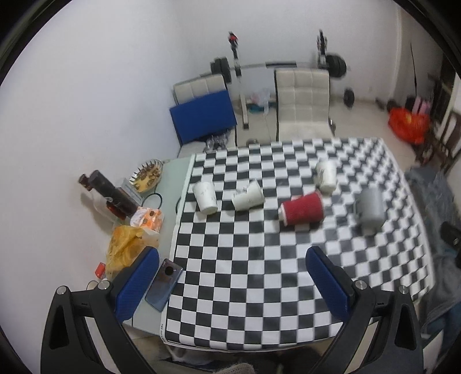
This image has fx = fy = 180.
If a gripper meant to grasp the leftmost of the white paper cup located at 204,190 or the red ribbed paper cup located at 306,209 in the image slipped onto the other one, which did it end up grasping?

the red ribbed paper cup

Does nudging the white paper cup located at 204,190 toward the right edge of the picture mean closing in on the red ribbed paper cup located at 306,209 sideways?

yes

